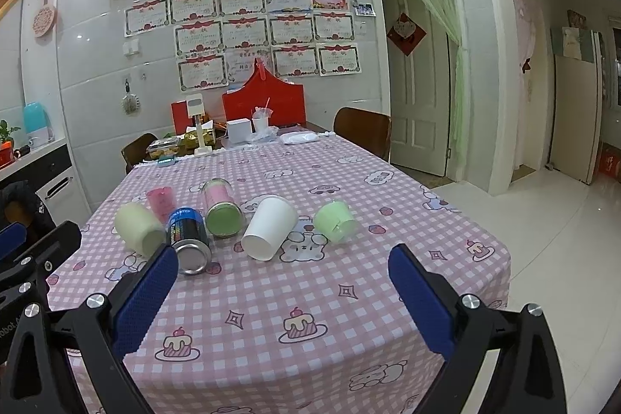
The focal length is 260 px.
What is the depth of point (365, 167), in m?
0.702
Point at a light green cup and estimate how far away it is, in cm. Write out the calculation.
Position in the image: (334, 220)
Opposite edges: (319, 231), (351, 212)
Size in pixels = √((351 − 319)² + (231 − 212)²) = 37 px
True size ≈ 5.8 cm
Depth = focal length × true size ÷ size in pixels = 260 × 5.8 ÷ 37 = 40.8 cm
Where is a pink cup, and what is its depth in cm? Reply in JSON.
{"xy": [160, 199], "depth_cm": 49.4}
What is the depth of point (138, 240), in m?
0.367
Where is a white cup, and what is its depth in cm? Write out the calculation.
Position in the image: (275, 218)
Opposite edges: (255, 259), (285, 199)
Size in pixels = √((285 − 255)² + (259 − 199)²) = 67 px
True size ≈ 10.6 cm
Depth = focal length × true size ÷ size in pixels = 260 × 10.6 ÷ 67 = 41.1 cm
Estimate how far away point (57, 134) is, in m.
1.216
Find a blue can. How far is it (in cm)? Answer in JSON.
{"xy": [187, 234], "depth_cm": 35.4}
